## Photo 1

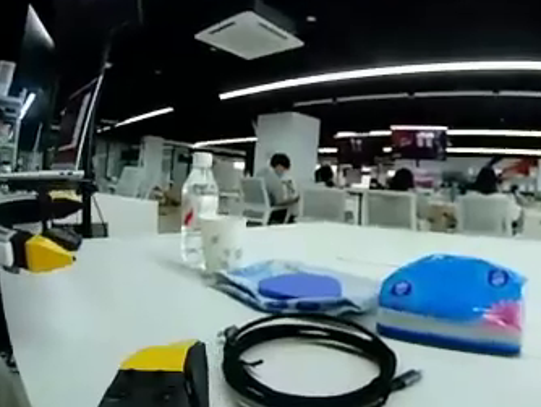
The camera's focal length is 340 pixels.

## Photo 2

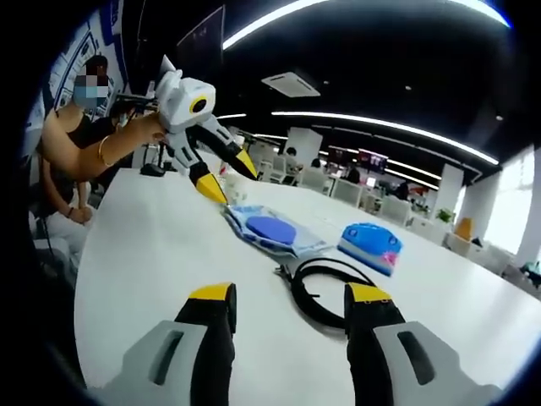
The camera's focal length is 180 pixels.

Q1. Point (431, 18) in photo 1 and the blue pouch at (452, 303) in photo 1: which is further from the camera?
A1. point (431, 18) in photo 1

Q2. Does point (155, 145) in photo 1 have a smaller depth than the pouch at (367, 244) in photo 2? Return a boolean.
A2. False

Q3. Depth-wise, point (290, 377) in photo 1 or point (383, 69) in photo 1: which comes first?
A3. point (290, 377) in photo 1

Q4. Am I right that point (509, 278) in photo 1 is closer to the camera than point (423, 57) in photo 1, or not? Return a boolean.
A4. True

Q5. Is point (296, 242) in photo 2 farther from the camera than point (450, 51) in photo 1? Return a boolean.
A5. False

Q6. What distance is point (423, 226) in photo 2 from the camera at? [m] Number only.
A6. 2.51

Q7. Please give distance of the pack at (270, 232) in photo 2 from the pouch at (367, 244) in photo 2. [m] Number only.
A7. 0.20

